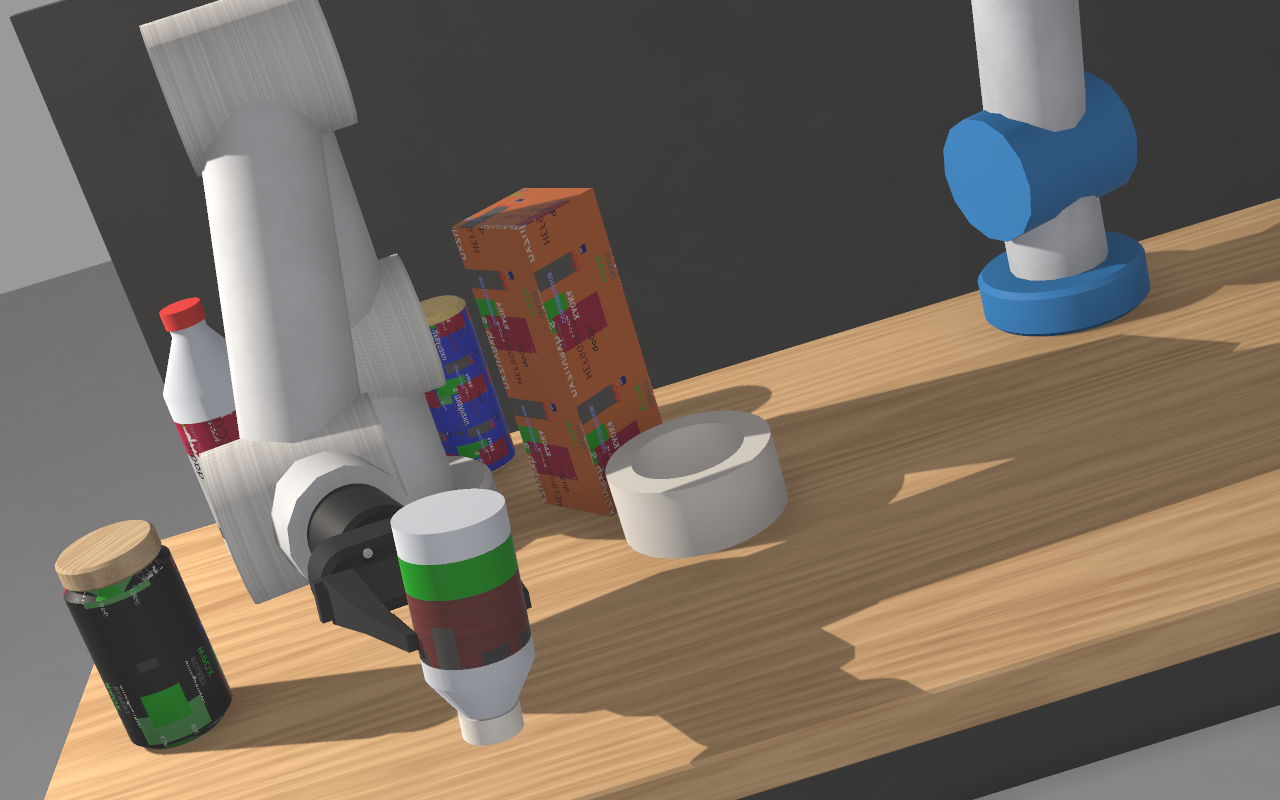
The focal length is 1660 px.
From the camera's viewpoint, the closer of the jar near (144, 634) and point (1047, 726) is the jar near (144, 634).
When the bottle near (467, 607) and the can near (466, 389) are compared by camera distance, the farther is the can.
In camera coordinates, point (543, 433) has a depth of 114.3 cm.
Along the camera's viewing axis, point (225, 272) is 98.1 cm out.
